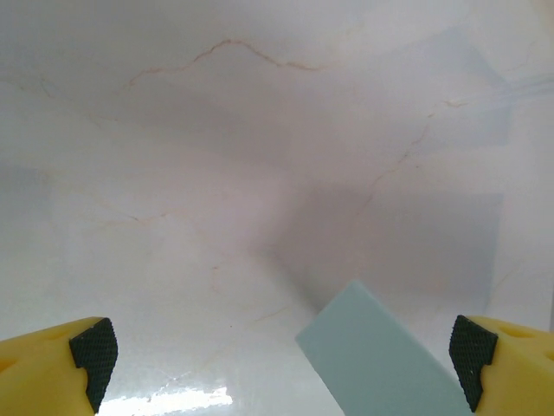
Q: Camera distance of the spot at (516, 269)? Round it.
A: 0.49 meters
Q: What depth would a depth sensor at the camera report for the spot at (453, 69)? Round it.
A: 0.35 meters
Q: nearer the camera? the spot at (514, 93) or the spot at (346, 74)
A: the spot at (346, 74)
Q: What depth does the camera see the spot at (74, 389) at? Round it.
A: 0.08 meters
Q: Depth check: which is nearer the camera, the spot at (112, 146) or the spot at (500, 369)?
A: the spot at (500, 369)
